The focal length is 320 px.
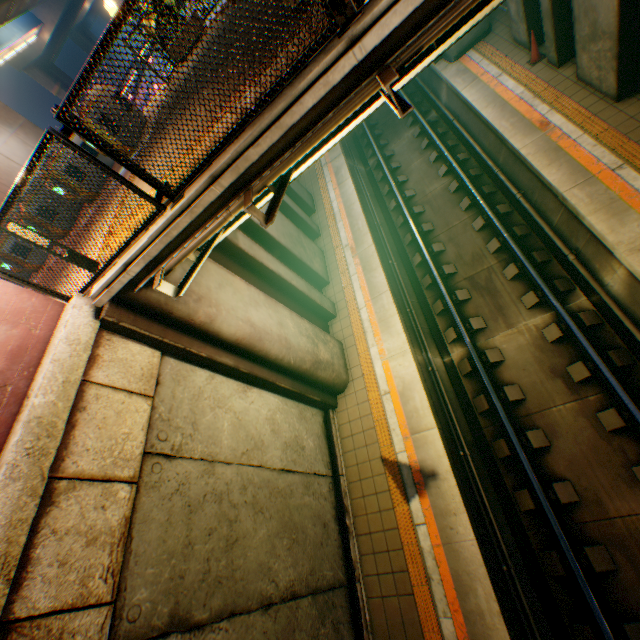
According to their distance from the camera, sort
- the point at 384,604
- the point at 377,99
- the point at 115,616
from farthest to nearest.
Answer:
the point at 384,604 > the point at 377,99 > the point at 115,616

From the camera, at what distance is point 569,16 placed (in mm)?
7832

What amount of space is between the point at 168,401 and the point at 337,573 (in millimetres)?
4786

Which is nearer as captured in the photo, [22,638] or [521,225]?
[22,638]

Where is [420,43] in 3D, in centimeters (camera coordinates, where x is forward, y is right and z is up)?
(316, 99, 273)

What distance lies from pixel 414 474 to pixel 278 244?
22.3 ft

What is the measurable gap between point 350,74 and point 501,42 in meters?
11.6

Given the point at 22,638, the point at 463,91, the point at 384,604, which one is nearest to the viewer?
the point at 22,638

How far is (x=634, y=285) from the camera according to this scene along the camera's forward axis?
626cm

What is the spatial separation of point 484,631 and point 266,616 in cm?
352

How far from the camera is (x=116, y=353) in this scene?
15.8 feet

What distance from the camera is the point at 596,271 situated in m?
7.09

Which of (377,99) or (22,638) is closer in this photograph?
(22,638)

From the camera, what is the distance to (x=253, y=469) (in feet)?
19.3

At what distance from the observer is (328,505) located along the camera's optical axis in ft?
23.1

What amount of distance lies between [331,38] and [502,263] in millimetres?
7855

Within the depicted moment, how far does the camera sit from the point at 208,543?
15.2ft

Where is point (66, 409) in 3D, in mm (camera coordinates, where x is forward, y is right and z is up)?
(3844, -3045, -1075)

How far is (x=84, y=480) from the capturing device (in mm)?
3809

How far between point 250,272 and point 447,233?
21.3 feet

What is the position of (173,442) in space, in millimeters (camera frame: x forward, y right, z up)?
(4898, -2243, -1875)

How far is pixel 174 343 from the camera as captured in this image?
538 cm
